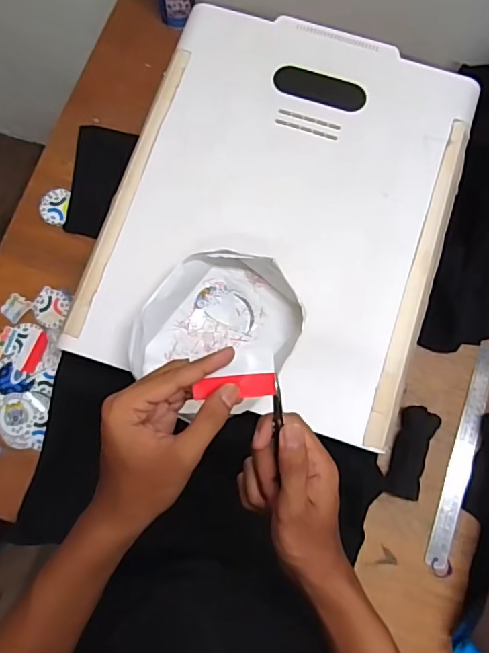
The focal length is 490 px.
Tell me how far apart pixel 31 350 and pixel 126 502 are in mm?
456

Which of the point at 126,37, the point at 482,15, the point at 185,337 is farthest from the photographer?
the point at 126,37

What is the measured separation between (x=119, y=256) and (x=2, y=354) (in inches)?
10.87

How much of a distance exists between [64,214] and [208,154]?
0.30m

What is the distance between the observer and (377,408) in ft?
1.83

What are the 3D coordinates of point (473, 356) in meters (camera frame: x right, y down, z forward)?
(0.344, 0.044, 0.738)

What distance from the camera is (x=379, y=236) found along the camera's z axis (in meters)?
0.60

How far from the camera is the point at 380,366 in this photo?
568 millimetres

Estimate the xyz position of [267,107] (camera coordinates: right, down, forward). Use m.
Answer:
(0.030, -0.283, 0.638)

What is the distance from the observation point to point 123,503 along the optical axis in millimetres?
345

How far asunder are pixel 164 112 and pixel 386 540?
0.65 metres

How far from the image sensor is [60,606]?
338 millimetres

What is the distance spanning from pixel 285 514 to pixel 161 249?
1.165 ft

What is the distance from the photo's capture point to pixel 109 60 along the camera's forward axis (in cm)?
84.4

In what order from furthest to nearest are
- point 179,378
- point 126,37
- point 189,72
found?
point 126,37
point 189,72
point 179,378

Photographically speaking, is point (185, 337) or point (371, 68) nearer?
point (185, 337)

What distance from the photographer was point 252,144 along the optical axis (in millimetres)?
629

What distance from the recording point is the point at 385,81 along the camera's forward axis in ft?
2.12

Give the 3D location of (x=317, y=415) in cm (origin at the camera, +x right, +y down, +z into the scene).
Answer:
(8.3, 10.1, 55.8)

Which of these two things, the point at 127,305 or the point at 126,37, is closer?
the point at 127,305

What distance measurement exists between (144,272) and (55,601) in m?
0.36

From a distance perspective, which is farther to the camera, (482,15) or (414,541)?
(482,15)

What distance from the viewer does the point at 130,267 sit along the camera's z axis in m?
0.59
